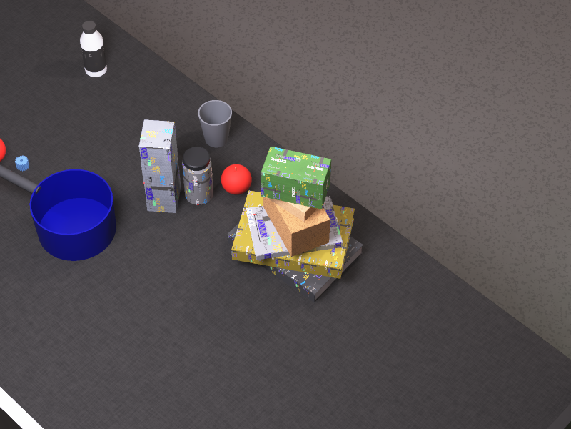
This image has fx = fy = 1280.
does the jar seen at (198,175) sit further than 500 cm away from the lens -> no
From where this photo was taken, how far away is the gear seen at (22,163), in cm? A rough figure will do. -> 278 cm
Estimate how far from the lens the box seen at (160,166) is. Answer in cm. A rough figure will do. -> 260 cm
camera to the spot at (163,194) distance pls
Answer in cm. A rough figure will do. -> 268 cm
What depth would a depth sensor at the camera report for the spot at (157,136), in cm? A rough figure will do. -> 257 cm
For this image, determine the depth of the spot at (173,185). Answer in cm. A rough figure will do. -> 265 cm
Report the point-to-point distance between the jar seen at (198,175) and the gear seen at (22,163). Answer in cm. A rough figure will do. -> 41 cm
